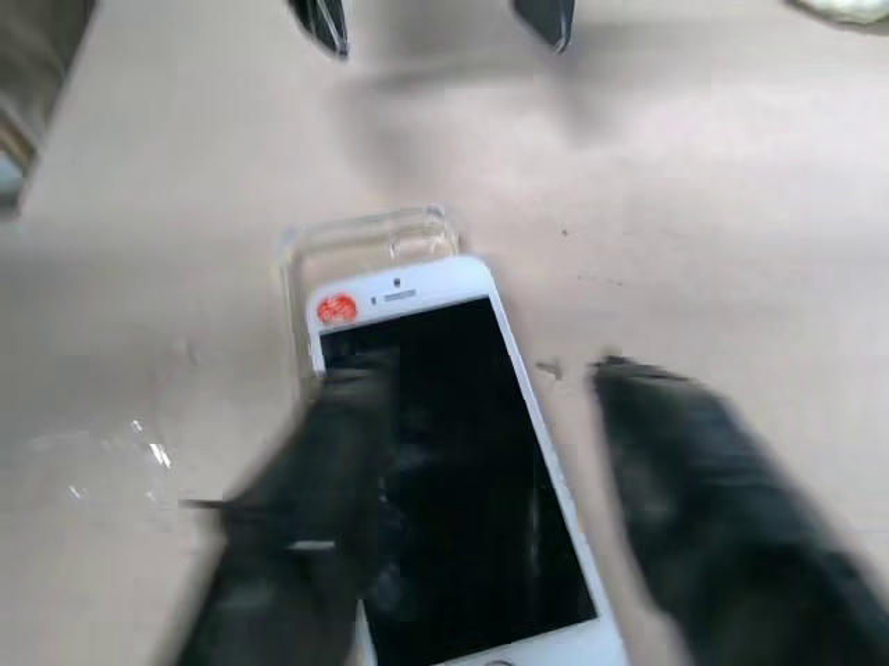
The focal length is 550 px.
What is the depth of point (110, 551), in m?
0.134
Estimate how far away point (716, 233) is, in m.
0.178
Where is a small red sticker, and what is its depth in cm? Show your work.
Pixel: (338, 308)
Endpoints: (317, 309), (356, 309)
Size in pixels = 356 - 317 = 39 px
Physical size: about 1.1 cm
Distance = focal length * physical size / size in pixels = 550 * 1.1 / 39 = 15.5 cm
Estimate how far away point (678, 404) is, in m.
0.075
